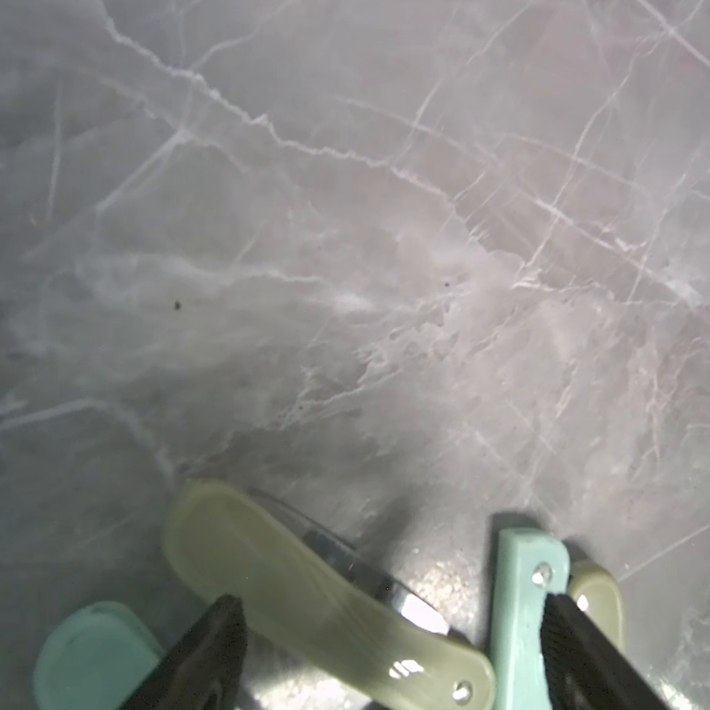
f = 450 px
Am I supposed to move up or down in my camera frame to point at the teal knife at column 517, row 627?
Down, in the camera frame.
Check the distance from my fingertips to the olive knife at column 281, row 579.
About 36 millimeters.
What lateral correction lines the TCP up with the teal knife at column 517, row 627?
Best guess: 34 millimeters right.
How far must the jaws travel forward to reach the level of the teal knife at column 517, row 627?
22 millimeters from the fingertips.
